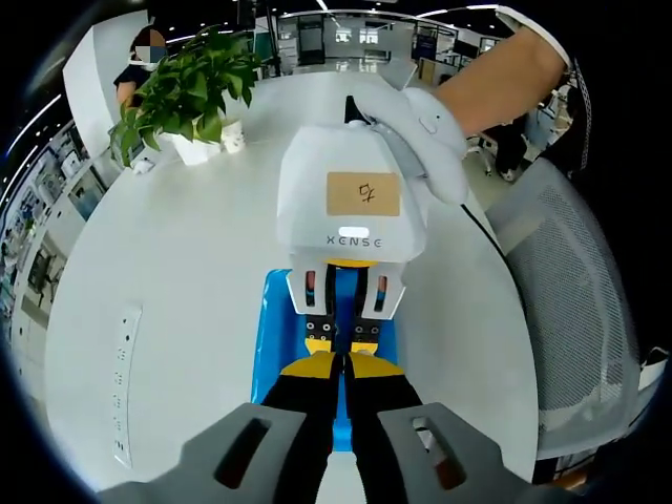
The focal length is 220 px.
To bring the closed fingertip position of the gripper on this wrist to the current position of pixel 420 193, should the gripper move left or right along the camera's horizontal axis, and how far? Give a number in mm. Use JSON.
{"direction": "right", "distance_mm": 30}

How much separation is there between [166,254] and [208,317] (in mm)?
161

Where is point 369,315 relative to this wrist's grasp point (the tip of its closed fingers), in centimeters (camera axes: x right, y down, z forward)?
(1.7, -1.3, 4.0)

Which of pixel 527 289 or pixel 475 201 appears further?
pixel 475 201

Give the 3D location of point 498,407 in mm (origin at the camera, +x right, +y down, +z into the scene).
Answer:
(186, 182, 161)

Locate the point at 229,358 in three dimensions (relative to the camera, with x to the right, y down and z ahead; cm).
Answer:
(-12.6, 12.0, 20.9)

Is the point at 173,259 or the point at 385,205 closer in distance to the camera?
the point at 385,205

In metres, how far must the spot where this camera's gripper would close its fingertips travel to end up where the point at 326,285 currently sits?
0.05

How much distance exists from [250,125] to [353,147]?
2.226 ft

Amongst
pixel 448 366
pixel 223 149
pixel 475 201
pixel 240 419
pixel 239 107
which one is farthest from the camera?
pixel 239 107

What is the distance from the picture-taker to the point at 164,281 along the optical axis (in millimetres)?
262

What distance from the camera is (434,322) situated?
0.763ft

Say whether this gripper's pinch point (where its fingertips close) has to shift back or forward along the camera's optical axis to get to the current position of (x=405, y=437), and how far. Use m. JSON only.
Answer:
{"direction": "back", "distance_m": 0.074}

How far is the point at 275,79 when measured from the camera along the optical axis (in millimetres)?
1121

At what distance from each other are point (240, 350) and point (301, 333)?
0.246 feet

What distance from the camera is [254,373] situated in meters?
0.16

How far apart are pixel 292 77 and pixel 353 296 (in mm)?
1543

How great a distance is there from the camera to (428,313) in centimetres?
24.0

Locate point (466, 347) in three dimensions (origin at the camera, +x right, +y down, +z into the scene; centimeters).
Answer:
(14.8, 11.0, 21.2)

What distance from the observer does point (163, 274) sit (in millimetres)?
270

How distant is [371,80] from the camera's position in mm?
969

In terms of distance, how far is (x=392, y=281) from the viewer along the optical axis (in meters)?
0.15

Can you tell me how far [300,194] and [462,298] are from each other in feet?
0.83

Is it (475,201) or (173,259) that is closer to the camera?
(173,259)

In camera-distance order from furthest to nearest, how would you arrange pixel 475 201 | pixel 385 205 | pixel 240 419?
pixel 475 201
pixel 385 205
pixel 240 419

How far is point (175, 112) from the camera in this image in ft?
0.91

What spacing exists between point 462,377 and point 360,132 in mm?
253
